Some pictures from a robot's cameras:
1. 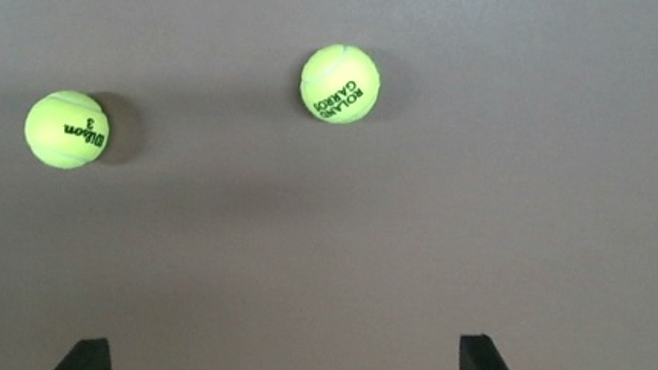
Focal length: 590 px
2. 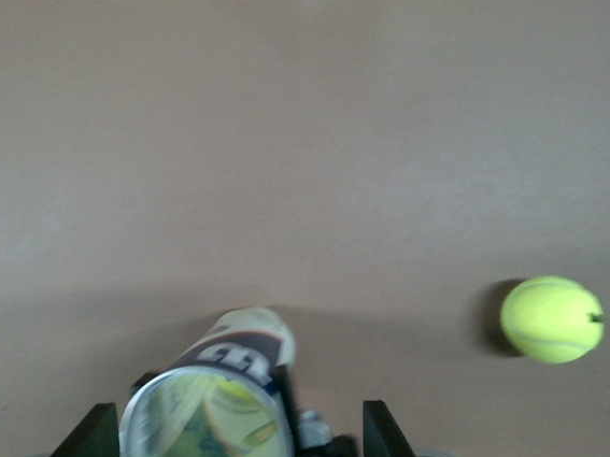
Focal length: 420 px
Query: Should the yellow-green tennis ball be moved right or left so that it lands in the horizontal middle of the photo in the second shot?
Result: Left.
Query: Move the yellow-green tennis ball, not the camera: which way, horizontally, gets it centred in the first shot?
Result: Right.
